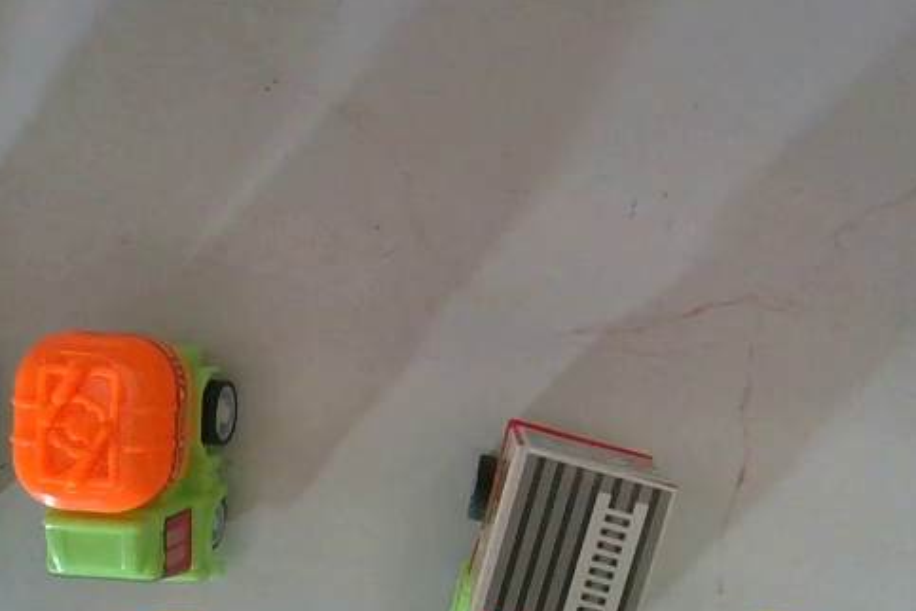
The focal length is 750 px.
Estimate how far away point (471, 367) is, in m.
0.150
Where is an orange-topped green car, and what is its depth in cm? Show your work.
Pixel: (122, 425)
Endpoints: (116, 577), (128, 334)
Apparent size = √((128 - 116)² + (577 - 334)²) = 243 px
Actual size ≈ 4.1 cm
Depth = focal length · actual size / apparent size = 750 · 4.1 / 243 = 12.7 cm
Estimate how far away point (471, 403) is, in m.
0.151
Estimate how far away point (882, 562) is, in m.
0.150
